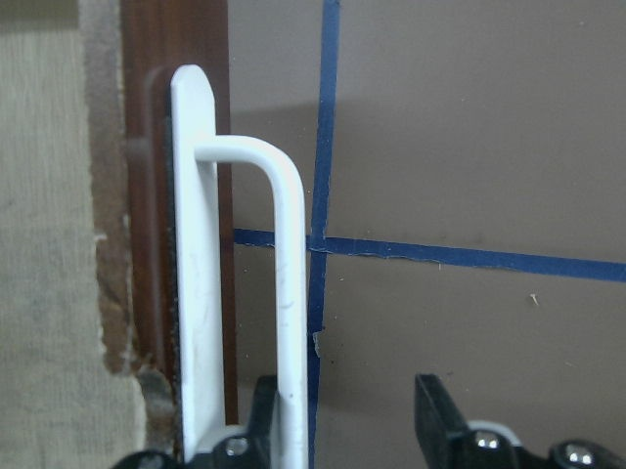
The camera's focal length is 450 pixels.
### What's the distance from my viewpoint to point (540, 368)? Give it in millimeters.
250

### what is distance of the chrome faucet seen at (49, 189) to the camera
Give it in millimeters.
not visible

